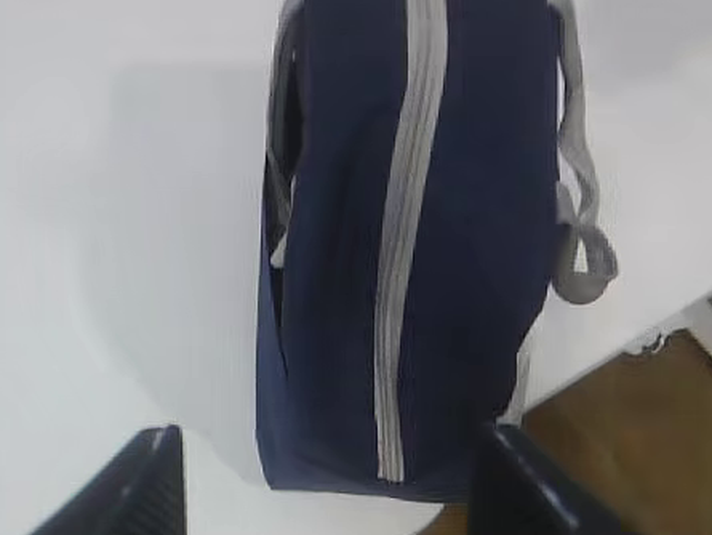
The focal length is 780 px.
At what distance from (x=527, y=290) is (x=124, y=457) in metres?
0.220

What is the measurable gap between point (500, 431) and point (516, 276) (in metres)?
0.189

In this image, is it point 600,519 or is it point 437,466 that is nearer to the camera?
point 600,519

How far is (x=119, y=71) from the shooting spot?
0.604 meters

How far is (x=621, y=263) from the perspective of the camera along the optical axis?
0.521 meters

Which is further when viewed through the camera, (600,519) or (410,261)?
(410,261)

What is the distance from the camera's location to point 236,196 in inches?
21.57

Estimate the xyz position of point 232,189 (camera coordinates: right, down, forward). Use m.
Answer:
(-0.087, -0.055, 0.551)

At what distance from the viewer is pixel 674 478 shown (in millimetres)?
1205

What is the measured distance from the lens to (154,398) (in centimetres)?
47.6

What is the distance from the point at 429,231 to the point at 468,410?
87 millimetres

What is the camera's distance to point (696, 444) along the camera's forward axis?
1.231 metres

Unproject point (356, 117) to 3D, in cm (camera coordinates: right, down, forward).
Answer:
(0.0, -5.5, 29.3)

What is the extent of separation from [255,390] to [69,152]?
0.234 m

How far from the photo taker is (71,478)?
1.484ft

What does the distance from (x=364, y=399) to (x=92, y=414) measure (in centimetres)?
21.7

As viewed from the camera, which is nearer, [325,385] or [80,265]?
[325,385]

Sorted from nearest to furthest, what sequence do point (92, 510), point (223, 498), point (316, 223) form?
point (92, 510), point (316, 223), point (223, 498)

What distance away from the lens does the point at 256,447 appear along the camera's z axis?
1.508ft

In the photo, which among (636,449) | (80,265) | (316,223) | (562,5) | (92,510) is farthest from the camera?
(636,449)

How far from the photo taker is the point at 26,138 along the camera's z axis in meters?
0.573

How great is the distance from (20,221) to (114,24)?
189mm

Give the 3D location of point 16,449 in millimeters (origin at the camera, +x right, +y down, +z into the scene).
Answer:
(-202, 108, 460)
